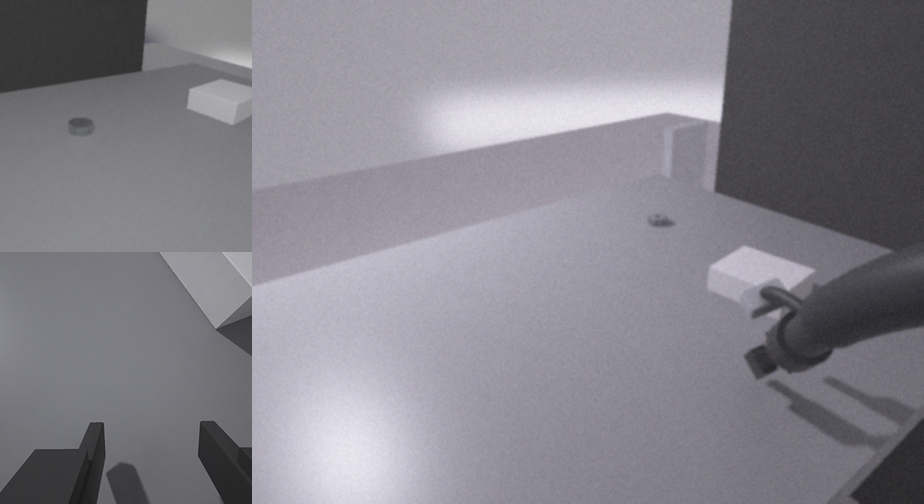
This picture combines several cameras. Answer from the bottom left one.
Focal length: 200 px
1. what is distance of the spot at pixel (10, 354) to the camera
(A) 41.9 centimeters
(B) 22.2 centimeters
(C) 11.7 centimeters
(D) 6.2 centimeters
C
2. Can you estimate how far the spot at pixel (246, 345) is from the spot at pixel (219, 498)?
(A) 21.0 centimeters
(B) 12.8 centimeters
B
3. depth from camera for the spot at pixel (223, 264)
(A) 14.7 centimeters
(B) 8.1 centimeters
A
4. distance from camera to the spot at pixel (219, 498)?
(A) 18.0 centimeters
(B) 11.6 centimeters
B
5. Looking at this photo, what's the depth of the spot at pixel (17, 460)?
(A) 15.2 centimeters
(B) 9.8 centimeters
B
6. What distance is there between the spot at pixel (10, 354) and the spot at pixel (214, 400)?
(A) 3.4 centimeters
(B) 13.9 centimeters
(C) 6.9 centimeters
B
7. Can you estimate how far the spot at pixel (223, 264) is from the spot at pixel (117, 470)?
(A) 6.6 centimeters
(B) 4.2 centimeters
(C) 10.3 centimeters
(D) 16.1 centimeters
D
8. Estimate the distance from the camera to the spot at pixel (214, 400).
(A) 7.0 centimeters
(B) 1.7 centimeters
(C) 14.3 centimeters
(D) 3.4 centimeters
C
